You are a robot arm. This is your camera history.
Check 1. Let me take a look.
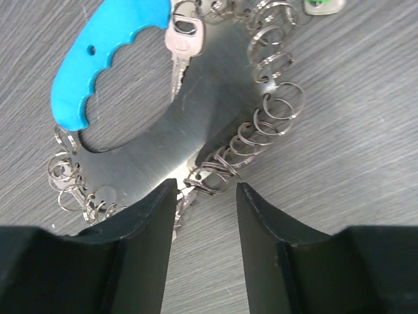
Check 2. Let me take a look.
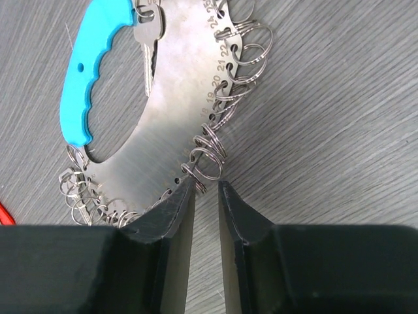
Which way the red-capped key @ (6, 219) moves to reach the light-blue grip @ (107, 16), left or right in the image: right.
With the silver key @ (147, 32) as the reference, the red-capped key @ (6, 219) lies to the left in the picture.
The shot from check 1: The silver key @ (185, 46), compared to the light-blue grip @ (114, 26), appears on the right side in the image.
